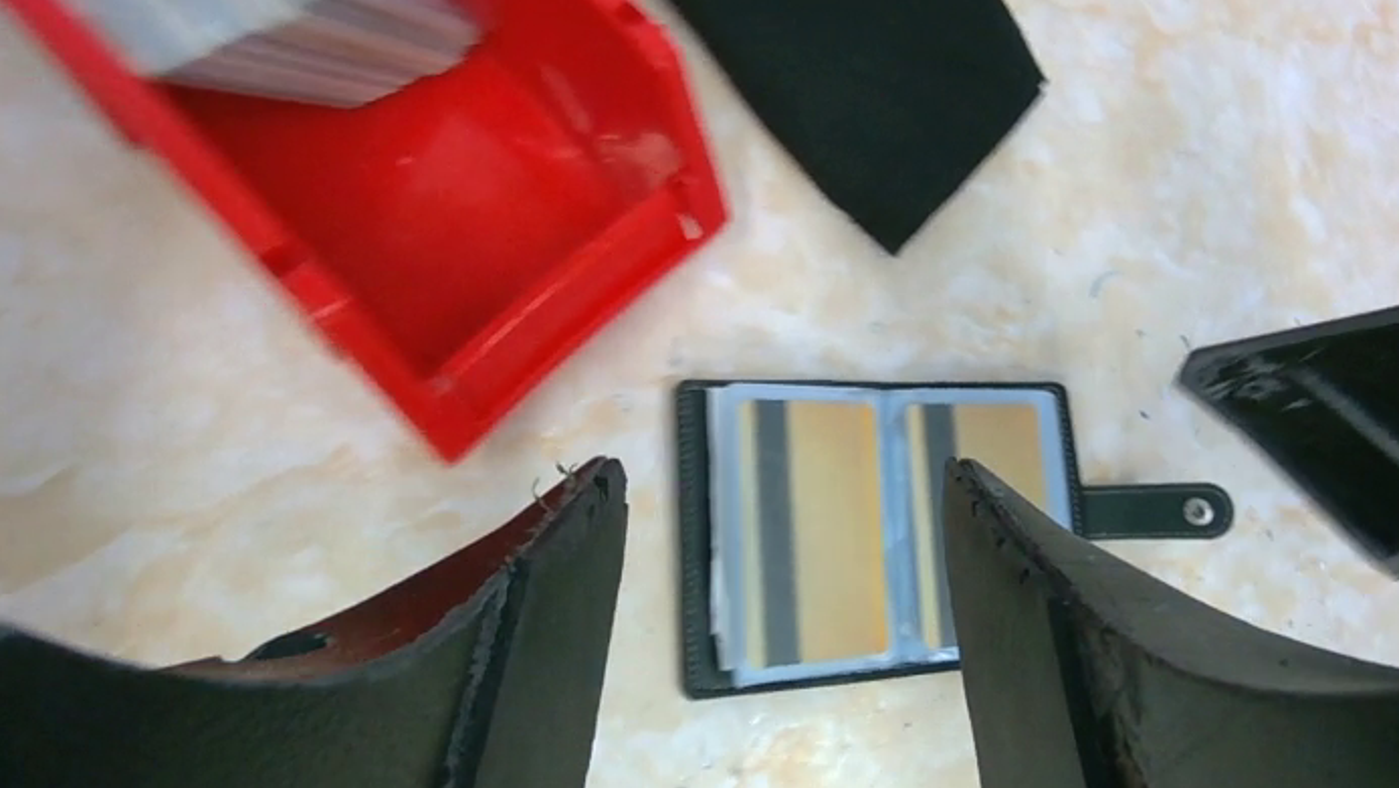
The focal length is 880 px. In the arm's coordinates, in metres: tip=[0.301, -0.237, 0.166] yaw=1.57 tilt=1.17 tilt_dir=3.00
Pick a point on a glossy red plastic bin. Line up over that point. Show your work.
Glossy red plastic bin: at (461, 215)
Where the gripper would land: (638, 547)
Error right in the picture ≈ -0.066 m
Error up in the picture ≈ 0.107 m
Picture right, in the arm's axes = (cos(yaw), sin(yaw)) = (cos(1.57), sin(1.57)) = (0.001, 1.000)
Picture up, in the arm's axes = (-sin(yaw), cos(yaw)) = (-1.000, 0.001)
Move = error right · picture right + error up · picture up = -0.066 · (0.001, 1.000) + 0.107 · (-1.000, 0.001) = (-0.107, -0.066) m
Target = tip + move = (0.301, -0.237) + (-0.107, -0.066) = (0.194, -0.303) m
Length of the move = √((-0.107)² + (-0.066)²) = 0.126 m
Lined up already (within 0.02 m)? 0.126 ≥ 0.02, so no
